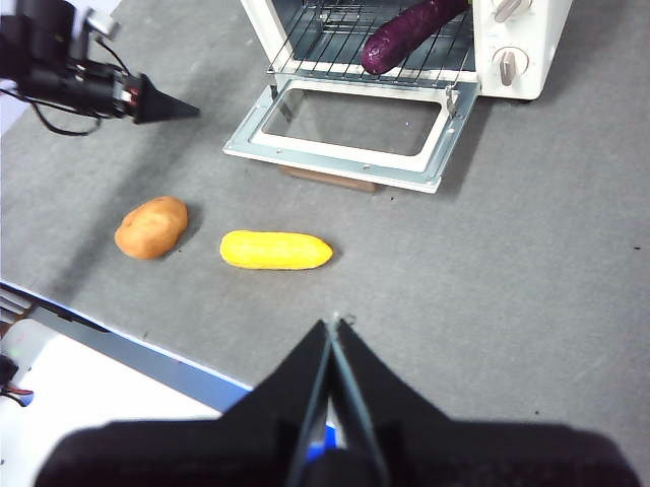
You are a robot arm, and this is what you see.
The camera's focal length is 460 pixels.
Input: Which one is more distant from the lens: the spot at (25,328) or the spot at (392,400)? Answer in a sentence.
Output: Measured from the camera, the farther of the spot at (25,328) and the spot at (392,400) is the spot at (25,328).
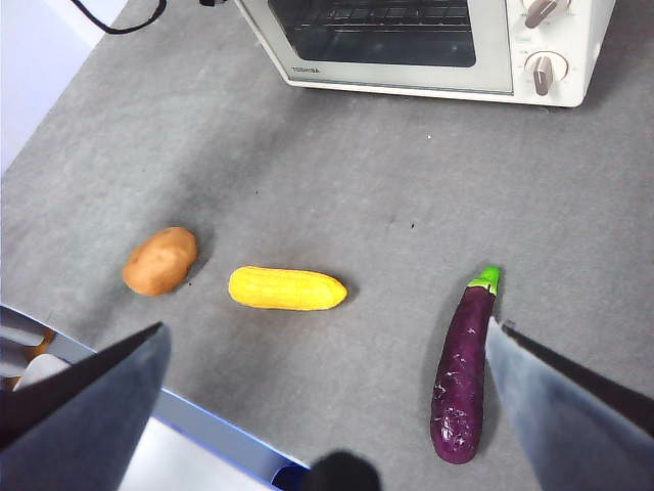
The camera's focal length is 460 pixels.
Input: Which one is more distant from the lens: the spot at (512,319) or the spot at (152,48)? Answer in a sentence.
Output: Measured from the camera, the farther of the spot at (512,319) and the spot at (152,48) is the spot at (152,48).
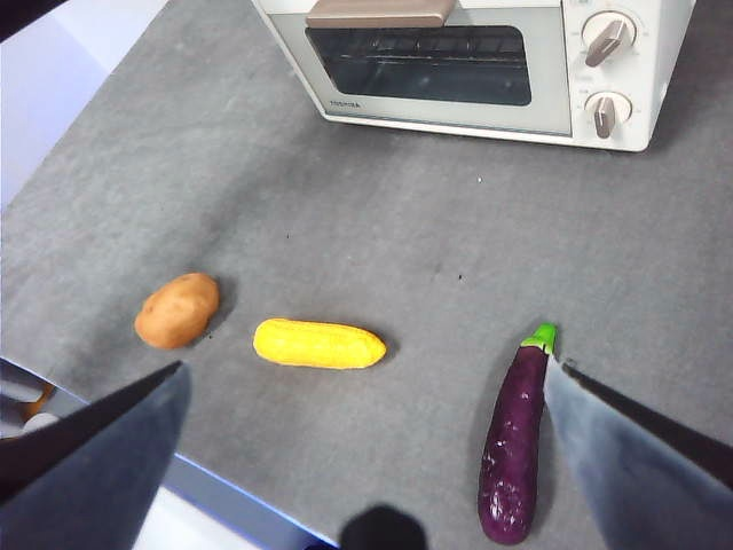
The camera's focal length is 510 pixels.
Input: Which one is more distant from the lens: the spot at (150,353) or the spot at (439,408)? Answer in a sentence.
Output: Measured from the camera, the farther of the spot at (150,353) and the spot at (439,408) is the spot at (150,353).
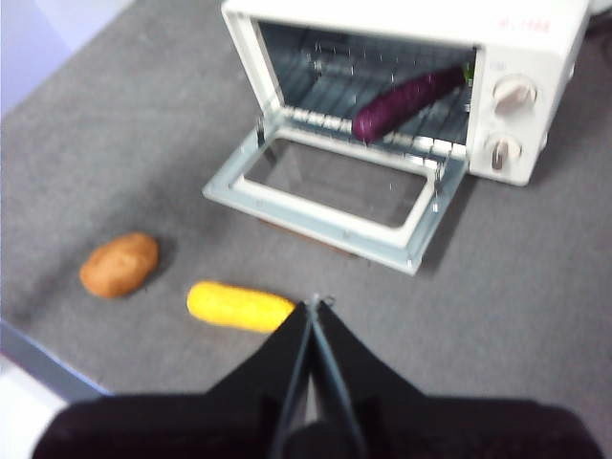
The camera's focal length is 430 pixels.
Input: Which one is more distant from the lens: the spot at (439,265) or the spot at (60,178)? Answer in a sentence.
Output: Measured from the camera, the farther of the spot at (439,265) and the spot at (60,178) is the spot at (60,178).
